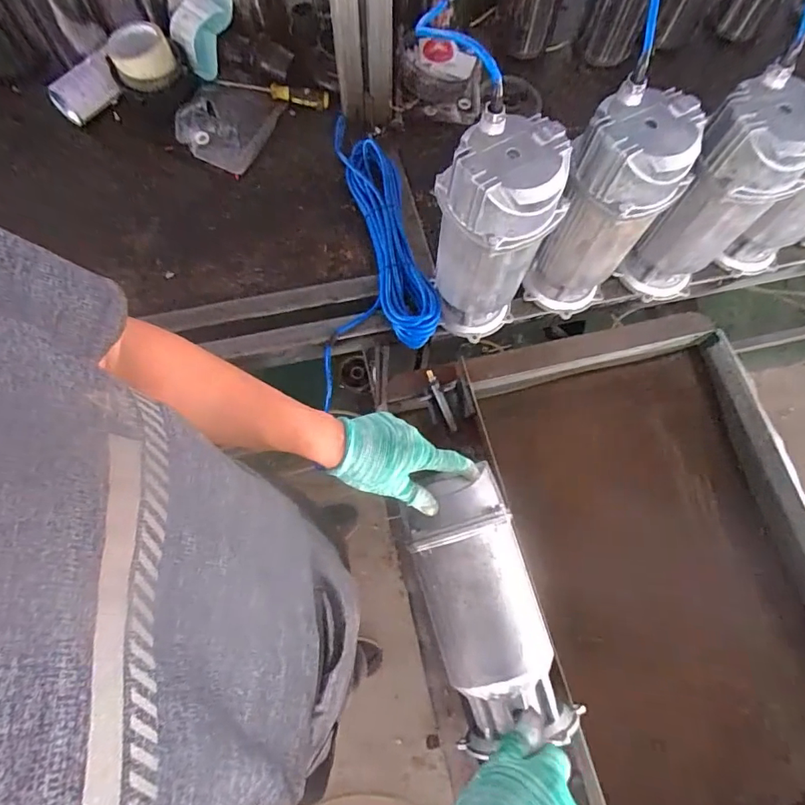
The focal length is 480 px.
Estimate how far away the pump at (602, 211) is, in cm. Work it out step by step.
Opposite edges: (658, 88), (575, 311)
Actual span across the view: about 31.8 cm
Apparent span = sqrt((658 - 575)^2 + (311 - 88)^2) = 238 px
Distance from the camera = focal length * actual span / apparent span = 480 * 31.8 / 238 = 64.1 cm
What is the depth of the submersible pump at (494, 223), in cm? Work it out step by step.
Opposite edges: (561, 123), (444, 328)
Actual span across the view: about 30.7 cm
Apparent span = sqrt((561 - 444)^2 + (328 - 123)^2) = 236 px
Distance from the camera = focal length * actual span / apparent span = 480 * 30.7 / 236 = 62.4 cm
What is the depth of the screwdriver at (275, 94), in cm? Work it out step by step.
Opposite edges: (216, 83), (330, 101)
Actual span across the view: about 21.0 cm
Apparent span = sqrt((330 - 216)^2 + (101 - 83)^2) = 115 px
Distance from the camera = focal length * actual span / apparent span = 480 * 21.0 / 115 = 87.7 cm
